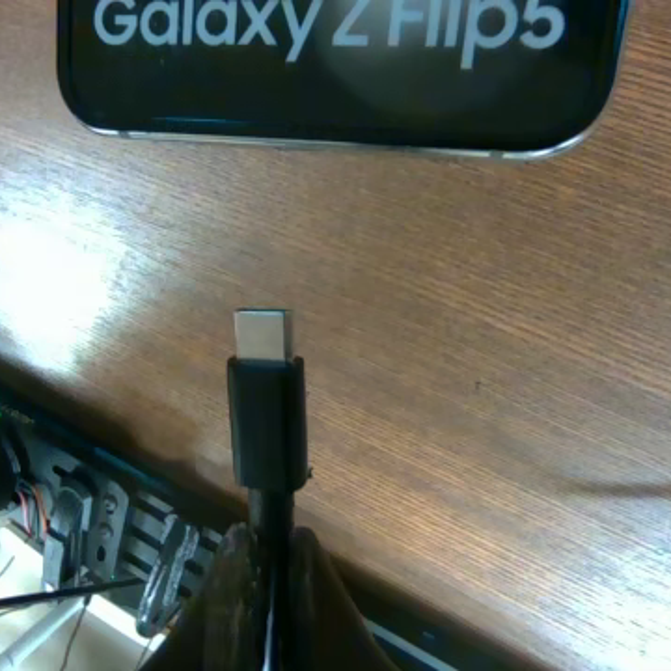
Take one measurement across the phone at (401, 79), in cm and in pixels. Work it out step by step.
Physical span: about 6.8 cm
Edges: (60, 79), (614, 79)
Apparent span = 614 - 60 = 554 px
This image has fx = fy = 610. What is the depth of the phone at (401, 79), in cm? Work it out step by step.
Depth = focal length * physical span / apparent span = 610 * 6.8 / 554 = 7.5 cm
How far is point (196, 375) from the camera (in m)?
0.32
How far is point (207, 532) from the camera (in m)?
0.32
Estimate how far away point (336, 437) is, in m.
0.29
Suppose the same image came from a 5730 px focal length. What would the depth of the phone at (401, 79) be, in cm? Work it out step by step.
Depth = focal length * physical span / apparent span = 5730 * 6.8 / 554 = 70.3 cm
